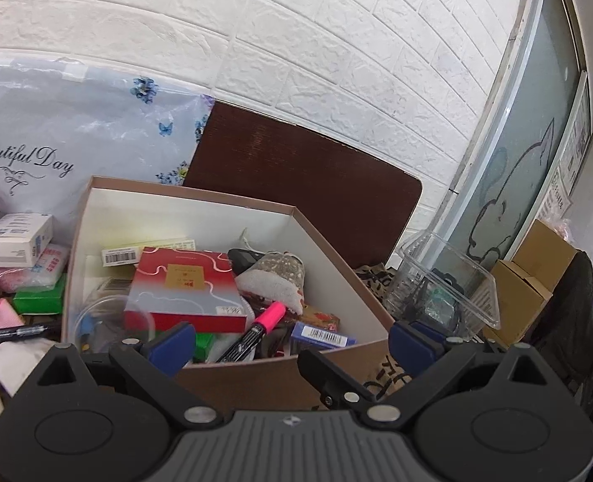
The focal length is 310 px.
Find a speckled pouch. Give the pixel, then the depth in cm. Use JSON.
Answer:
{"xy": [275, 277], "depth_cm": 34.0}

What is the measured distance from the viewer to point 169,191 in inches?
14.48

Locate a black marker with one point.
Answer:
[7,334]

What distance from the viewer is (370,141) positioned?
0.562 metres

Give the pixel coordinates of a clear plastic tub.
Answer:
[446,283]

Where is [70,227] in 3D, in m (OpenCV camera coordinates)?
(-0.301, -0.020, 0.336)

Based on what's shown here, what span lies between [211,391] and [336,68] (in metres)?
0.474

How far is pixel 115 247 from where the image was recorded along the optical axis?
0.354 m

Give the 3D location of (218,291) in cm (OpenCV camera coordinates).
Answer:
(-7.1, 4.6, 27.4)

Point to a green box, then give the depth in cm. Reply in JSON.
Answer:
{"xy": [41, 298], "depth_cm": 23.7}

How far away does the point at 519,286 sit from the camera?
1.143 metres

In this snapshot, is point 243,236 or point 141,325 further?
point 243,236

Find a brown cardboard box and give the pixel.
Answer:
(338, 357)

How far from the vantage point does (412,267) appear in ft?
1.728

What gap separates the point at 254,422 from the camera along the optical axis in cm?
5.6

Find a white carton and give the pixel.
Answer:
[16,239]

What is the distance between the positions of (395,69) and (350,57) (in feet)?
0.365

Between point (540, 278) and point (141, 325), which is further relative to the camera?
point (540, 278)

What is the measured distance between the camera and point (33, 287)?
0.237 m

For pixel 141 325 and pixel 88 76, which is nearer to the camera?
pixel 141 325

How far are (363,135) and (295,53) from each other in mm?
208

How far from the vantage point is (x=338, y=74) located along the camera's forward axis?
45.4cm

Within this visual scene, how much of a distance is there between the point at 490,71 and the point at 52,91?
3.086 ft
